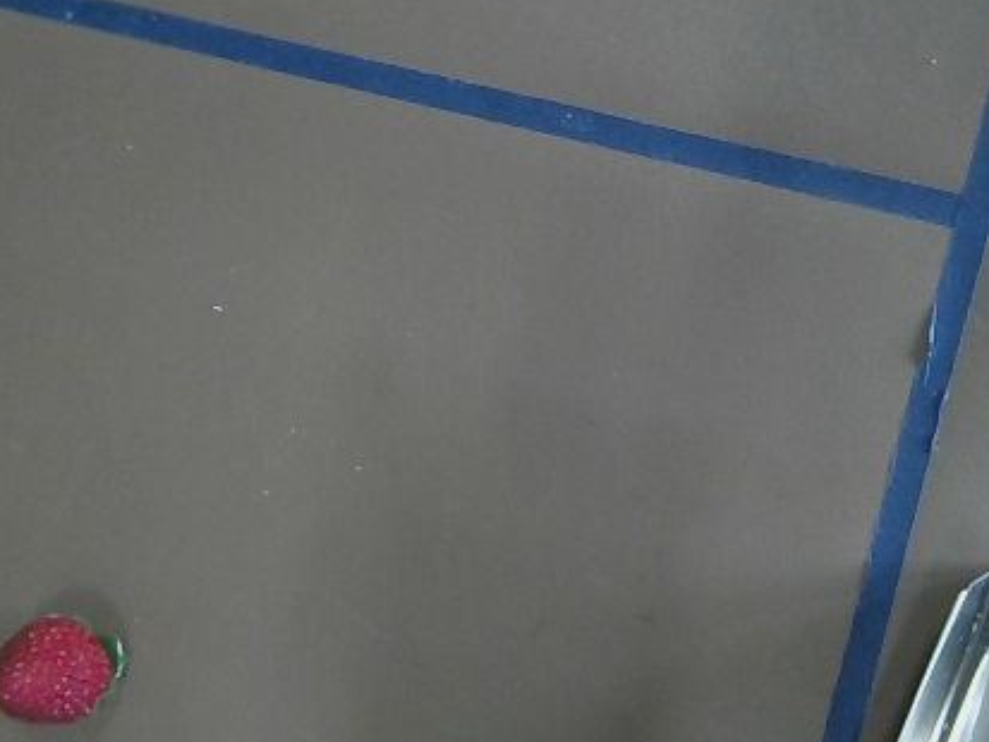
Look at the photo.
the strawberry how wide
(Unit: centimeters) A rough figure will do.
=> 3
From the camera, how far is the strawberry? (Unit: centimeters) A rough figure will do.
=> 32
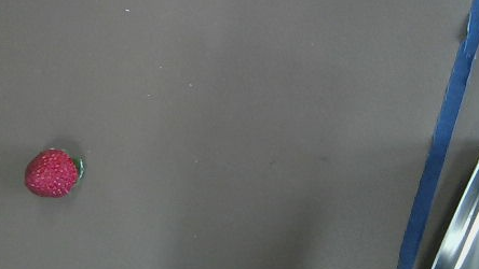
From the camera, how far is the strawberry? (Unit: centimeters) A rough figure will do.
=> 31
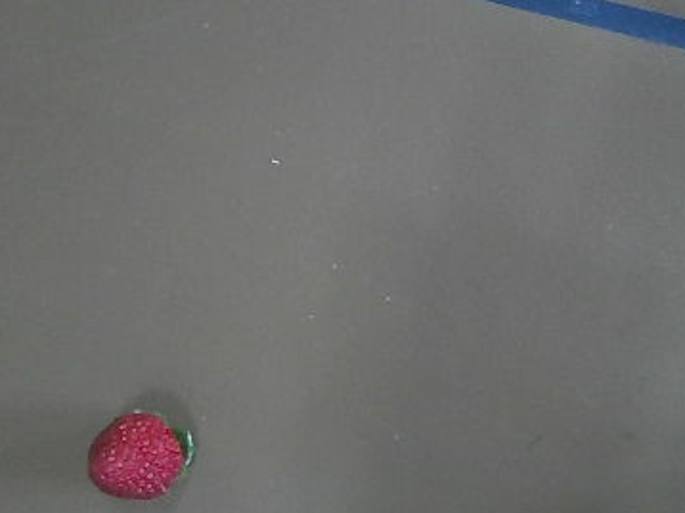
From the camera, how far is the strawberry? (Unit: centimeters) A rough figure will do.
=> 31
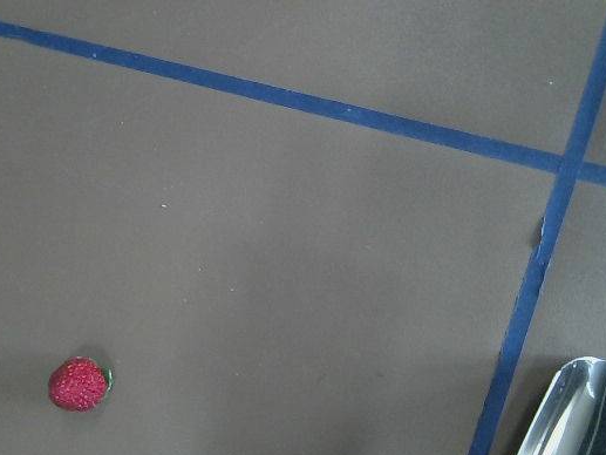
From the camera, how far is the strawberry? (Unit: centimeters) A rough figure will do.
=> 31
